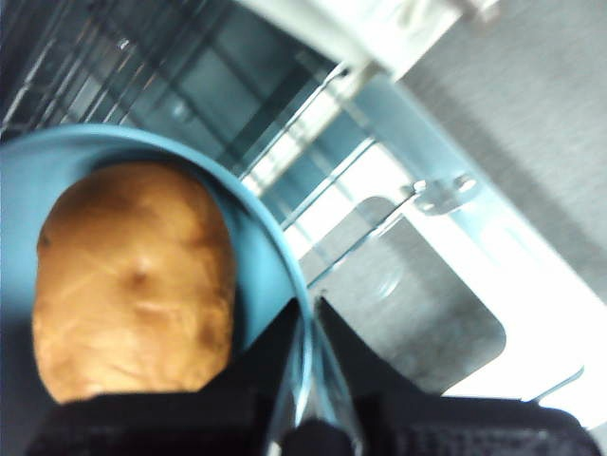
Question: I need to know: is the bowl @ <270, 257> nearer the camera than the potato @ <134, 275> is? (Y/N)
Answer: N.

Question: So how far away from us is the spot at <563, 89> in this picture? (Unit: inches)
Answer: 7.5

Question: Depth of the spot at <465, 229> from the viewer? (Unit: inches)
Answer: 7.9

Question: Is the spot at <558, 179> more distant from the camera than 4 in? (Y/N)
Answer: Y.

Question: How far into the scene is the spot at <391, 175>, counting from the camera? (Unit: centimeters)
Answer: 19.4

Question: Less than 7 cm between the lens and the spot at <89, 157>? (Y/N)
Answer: N.

